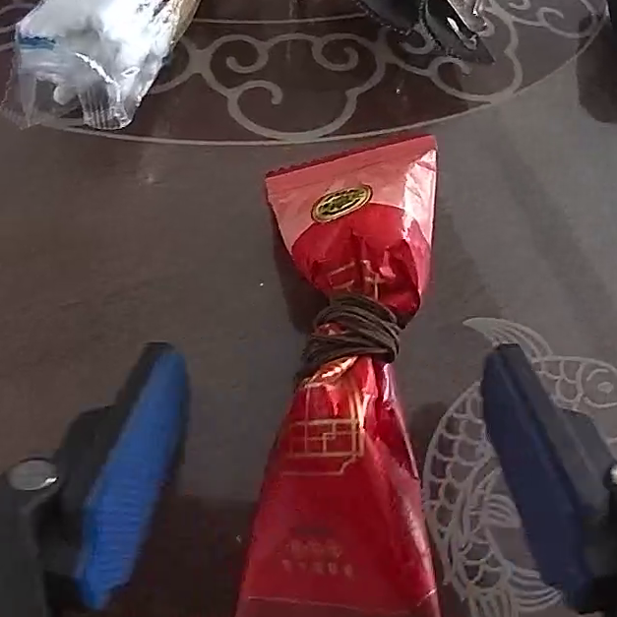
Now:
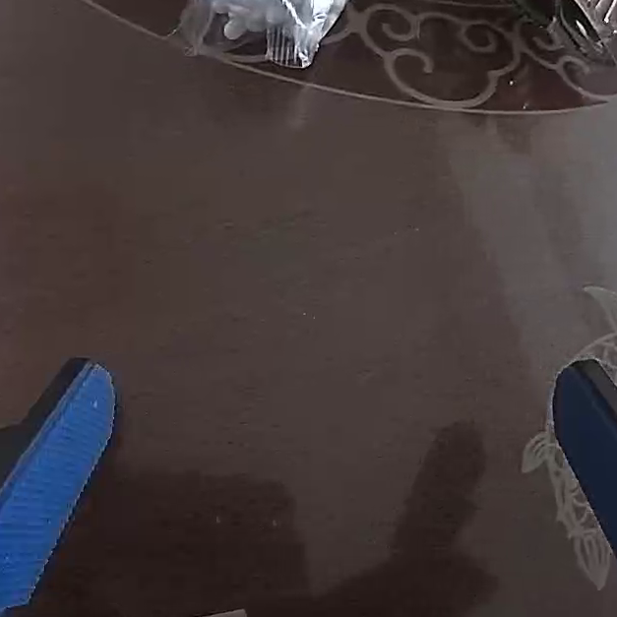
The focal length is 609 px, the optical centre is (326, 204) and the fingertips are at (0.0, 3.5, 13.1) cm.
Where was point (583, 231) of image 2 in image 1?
[468, 255]
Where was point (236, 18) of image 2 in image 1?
[62, 82]
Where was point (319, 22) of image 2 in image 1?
[131, 76]
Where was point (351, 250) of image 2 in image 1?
[193, 314]
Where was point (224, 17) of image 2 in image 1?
[49, 83]
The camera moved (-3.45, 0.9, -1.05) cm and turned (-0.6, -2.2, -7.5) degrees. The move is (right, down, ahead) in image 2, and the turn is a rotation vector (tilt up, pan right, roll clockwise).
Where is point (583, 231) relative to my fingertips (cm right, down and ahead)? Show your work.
Same point in image 1: (468, 255)
Lens distortion: too large to triangulate
Depth ≈ 16.3 cm
Right of the camera ≈ 7.3 cm
Down from the camera ≈ 0.8 cm
From the fingertips = (right, down, depth) − fingertips = (7.3, 0.8, 16.3) − (0.0, 3.5, 13.1) = (7.3, -2.7, 3.2) cm
Would closing now pinch that exact spot? no
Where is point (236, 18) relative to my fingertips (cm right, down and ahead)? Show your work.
Same point in image 1: (62, 82)
Lens distortion: too large to triangulate
Depth ≈ 15.7 cm
Right of the camera ≈ -2.4 cm
Down from the camera ≈ -5.0 cm
From the fingertips = (right, down, depth) − fingertips = (-2.4, -5.0, 15.7) − (0.0, 3.5, 13.1) = (-2.4, -8.5, 2.6) cm
Would closing now pinch that exact spot? no
